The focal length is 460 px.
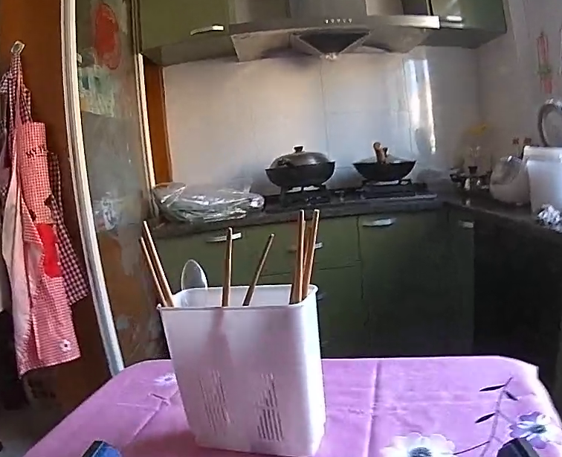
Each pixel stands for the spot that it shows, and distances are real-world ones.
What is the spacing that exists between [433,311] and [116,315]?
1.359m

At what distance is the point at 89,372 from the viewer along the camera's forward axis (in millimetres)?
1402

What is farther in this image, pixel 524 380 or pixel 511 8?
pixel 511 8

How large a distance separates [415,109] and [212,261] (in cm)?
138.5

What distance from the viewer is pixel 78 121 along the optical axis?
1.301 metres

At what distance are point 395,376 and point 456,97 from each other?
2254 mm

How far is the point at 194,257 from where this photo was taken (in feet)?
6.375

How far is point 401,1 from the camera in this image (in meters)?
2.301

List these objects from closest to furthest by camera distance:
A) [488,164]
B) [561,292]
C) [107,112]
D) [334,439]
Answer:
[334,439]
[561,292]
[107,112]
[488,164]

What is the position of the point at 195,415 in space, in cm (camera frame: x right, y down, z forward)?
(-8.9, 18.5, 43.0)

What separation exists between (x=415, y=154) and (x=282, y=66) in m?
0.857

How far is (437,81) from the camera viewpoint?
7.880 ft

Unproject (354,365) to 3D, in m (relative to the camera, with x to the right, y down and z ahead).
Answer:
(0.099, 0.183, 0.595)

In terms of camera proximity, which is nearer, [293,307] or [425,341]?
[293,307]

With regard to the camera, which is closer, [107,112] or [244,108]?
[107,112]

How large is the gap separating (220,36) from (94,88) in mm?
701

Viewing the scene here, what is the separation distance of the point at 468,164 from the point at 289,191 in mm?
981

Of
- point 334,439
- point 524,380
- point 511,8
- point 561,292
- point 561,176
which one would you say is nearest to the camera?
point 334,439

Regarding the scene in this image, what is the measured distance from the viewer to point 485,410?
43.6 centimetres

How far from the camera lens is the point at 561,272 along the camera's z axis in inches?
40.85

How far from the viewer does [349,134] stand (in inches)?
94.94

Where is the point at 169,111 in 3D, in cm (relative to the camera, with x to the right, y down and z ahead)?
(-60.2, -65.2, 239.7)

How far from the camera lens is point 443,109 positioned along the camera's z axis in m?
2.416
